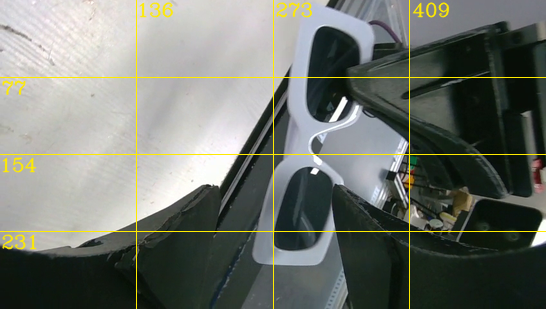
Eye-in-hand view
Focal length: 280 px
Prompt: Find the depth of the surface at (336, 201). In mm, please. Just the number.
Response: 139

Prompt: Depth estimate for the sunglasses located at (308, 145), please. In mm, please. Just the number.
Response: 152

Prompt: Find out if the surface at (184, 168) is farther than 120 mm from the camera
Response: yes

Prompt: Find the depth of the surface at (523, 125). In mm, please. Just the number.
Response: 158

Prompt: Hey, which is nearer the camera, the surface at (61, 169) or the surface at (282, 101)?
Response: surface at (61, 169)

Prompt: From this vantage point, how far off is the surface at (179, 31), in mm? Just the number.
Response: 274

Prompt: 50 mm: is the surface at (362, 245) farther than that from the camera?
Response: yes

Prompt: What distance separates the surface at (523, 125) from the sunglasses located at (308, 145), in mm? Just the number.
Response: 125

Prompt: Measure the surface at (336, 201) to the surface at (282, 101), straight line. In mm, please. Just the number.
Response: 295

